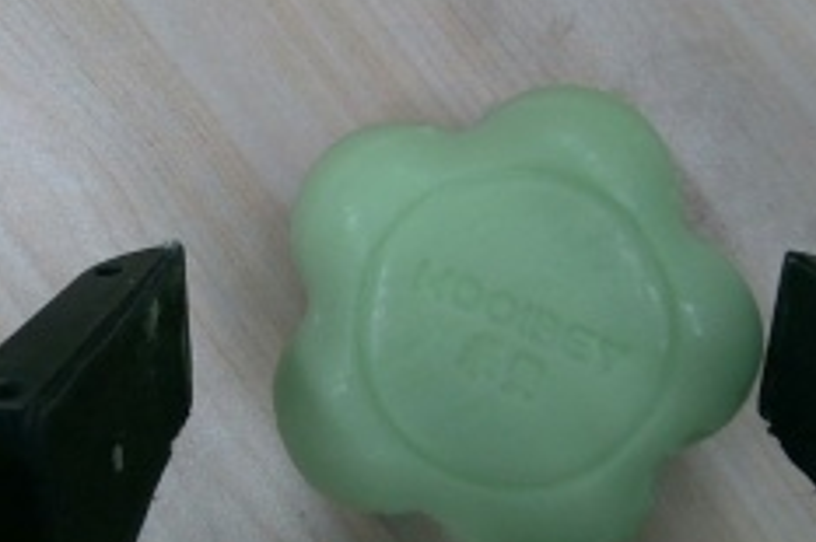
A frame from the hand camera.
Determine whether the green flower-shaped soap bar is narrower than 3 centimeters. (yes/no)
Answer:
no
